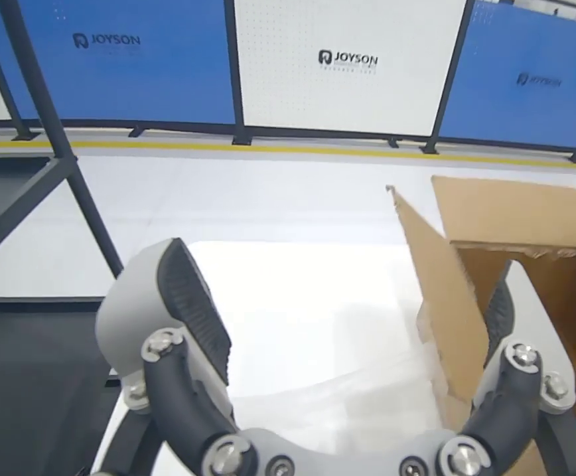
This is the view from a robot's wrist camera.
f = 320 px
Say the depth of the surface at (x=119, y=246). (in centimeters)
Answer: 155 centimeters.
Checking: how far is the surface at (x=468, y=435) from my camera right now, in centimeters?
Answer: 6 centimeters.
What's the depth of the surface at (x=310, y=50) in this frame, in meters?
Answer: 2.10 meters.
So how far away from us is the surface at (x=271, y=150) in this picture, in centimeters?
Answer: 237 centimeters.
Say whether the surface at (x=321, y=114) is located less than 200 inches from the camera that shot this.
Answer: Yep.
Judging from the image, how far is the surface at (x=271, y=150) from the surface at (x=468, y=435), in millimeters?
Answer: 2418 millimeters.
